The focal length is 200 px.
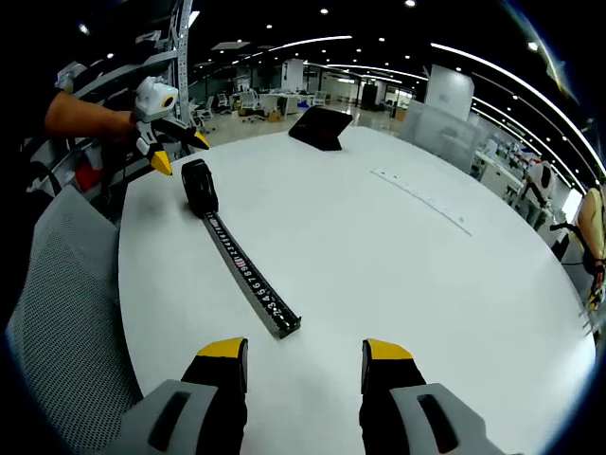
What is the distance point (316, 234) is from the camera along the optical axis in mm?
280

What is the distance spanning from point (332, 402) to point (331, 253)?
0.176 metres

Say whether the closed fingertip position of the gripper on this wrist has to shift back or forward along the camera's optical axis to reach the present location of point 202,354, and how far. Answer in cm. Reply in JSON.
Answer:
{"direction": "back", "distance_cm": 4.9}

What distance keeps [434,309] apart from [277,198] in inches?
11.60

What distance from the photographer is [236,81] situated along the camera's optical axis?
412.6 cm

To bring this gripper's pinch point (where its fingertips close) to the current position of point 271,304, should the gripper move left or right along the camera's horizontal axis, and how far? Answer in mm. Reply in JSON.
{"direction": "left", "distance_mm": 37}

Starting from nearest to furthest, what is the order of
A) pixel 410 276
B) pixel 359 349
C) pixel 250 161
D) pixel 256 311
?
pixel 359 349 < pixel 256 311 < pixel 410 276 < pixel 250 161

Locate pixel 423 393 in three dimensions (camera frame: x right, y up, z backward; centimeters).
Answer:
(4.3, -5.6, -4.8)

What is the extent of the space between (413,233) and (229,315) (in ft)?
0.940

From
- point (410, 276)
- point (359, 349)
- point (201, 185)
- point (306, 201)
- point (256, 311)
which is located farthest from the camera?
point (306, 201)

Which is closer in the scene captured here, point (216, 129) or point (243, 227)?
point (243, 227)

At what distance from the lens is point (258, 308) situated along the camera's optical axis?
193 mm

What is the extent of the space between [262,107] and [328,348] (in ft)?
15.959

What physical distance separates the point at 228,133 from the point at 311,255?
371.1 cm

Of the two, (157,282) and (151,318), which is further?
(157,282)

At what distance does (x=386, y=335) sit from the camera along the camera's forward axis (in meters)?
0.176

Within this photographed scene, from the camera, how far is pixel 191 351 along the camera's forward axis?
152mm

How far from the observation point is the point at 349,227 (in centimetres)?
29.2

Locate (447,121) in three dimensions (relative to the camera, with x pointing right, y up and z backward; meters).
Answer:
(0.780, 0.656, -0.748)

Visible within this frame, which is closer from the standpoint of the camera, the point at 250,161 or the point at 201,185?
the point at 201,185

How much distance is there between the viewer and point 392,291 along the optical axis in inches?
8.47

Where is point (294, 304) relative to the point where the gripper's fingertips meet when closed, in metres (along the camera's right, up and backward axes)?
(-0.016, -0.004, -0.075)

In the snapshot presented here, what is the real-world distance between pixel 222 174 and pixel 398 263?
0.404m

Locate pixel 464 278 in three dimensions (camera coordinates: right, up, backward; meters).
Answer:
(0.238, -0.055, -0.227)

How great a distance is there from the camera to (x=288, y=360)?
0.157 metres

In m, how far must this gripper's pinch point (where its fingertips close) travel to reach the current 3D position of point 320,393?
0.071

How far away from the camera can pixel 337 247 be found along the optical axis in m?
0.262
